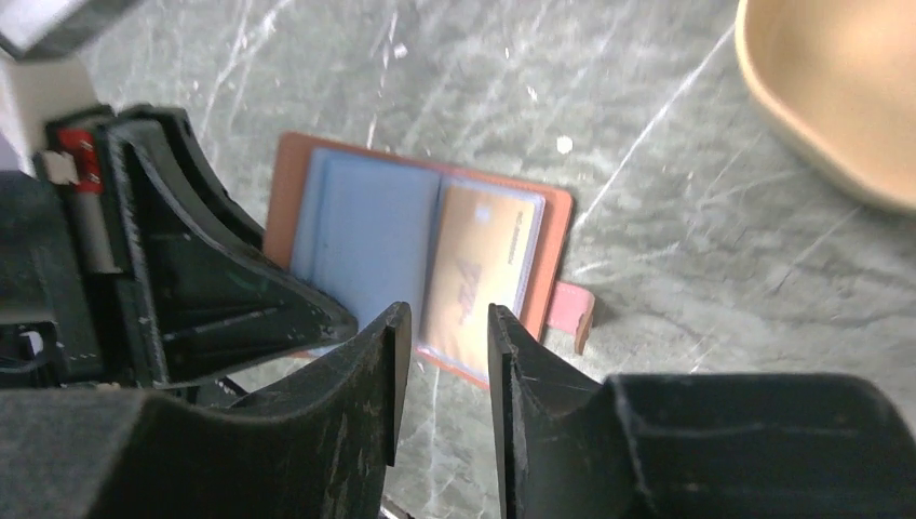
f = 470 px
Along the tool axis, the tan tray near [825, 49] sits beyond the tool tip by 2.9 inches.
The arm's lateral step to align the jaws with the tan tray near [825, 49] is 5.0 inches to the right.
